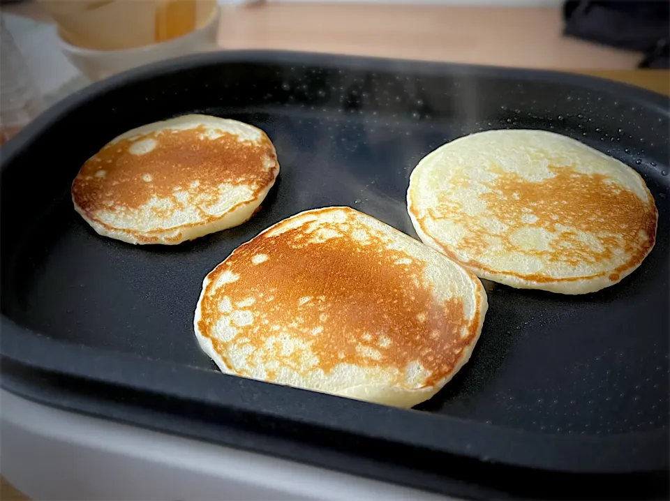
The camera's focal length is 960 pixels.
Measured from the camera, the large round pancake at (340, 310) is 0.370 metres away.
The distance from the camera to the spot at (477, 123) is 0.465 metres.
From the lens, the spot at (592, 282) is about 0.379 metres away.
